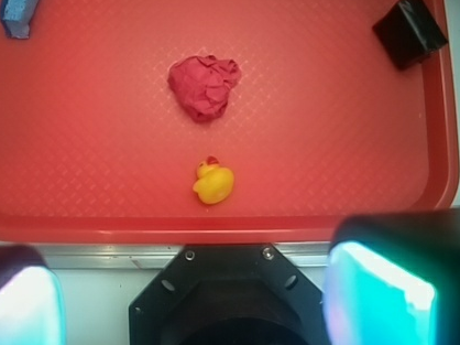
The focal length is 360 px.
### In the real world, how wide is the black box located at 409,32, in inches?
1.8 inches

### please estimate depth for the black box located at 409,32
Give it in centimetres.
26.7 centimetres

